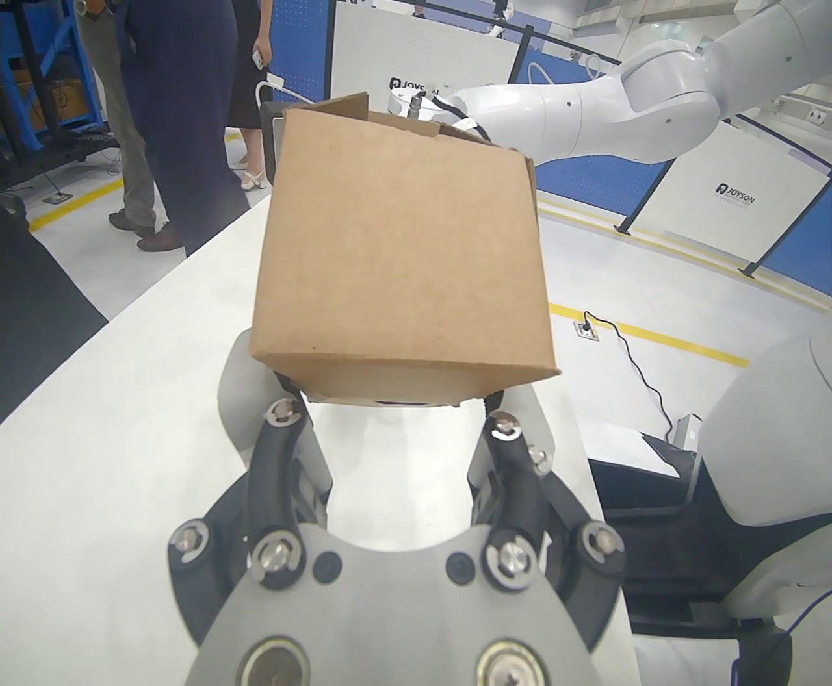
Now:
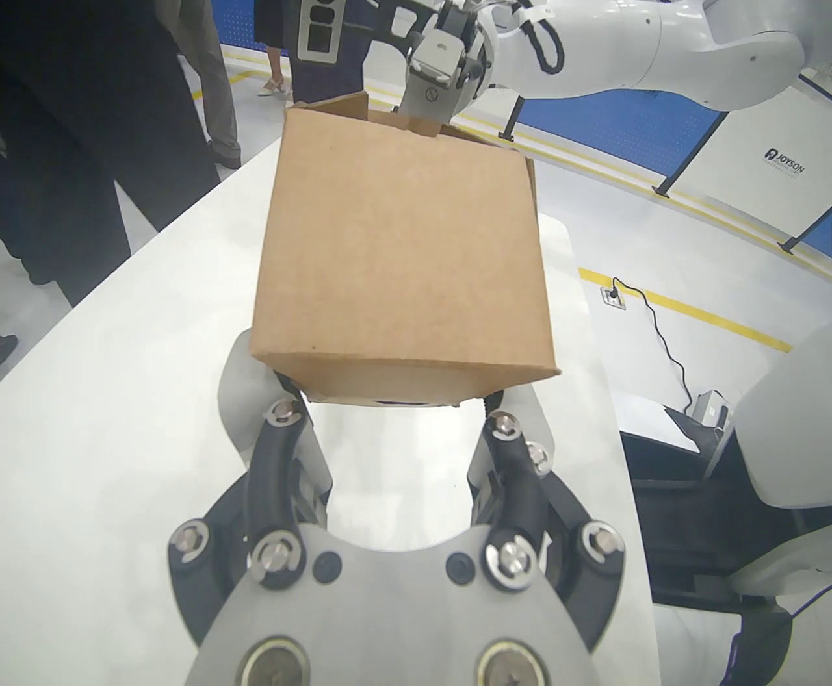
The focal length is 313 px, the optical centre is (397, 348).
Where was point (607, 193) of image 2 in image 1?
[572, 234]
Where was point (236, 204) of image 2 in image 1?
[221, 262]
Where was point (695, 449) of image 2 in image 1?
[674, 474]
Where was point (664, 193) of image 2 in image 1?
[625, 231]
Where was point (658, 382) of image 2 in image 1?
[635, 409]
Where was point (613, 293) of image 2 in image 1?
[586, 326]
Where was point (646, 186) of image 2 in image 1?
[608, 225]
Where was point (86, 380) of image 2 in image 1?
[71, 434]
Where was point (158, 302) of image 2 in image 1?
[143, 357]
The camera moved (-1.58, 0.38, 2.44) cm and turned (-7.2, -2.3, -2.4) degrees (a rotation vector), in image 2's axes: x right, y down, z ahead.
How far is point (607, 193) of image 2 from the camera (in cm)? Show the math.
In image 1: (572, 234)
Lens distortion: too large to triangulate
Depth ≈ 235.7 cm
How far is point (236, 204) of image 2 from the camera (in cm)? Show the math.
In image 1: (221, 262)
Lens distortion: small
Without the rotation = (221, 262) rotated by (7.2, 2.3, 2.4) degrees = (234, 213)
Shift in y = 213 − 204 = 9 px, too small to triangulate
Depth ≈ 43.3 cm
